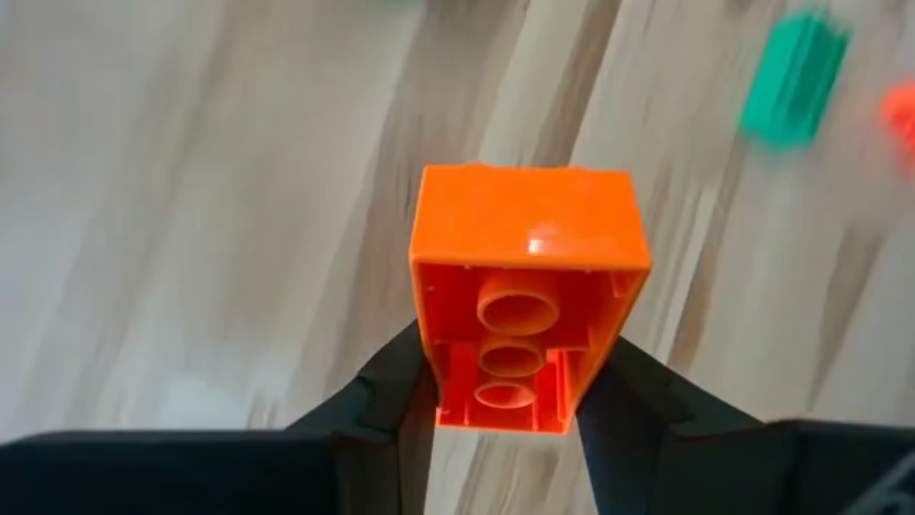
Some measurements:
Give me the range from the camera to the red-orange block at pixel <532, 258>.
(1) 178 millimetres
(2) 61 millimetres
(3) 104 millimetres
2
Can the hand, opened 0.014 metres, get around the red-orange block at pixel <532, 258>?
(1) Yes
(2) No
2
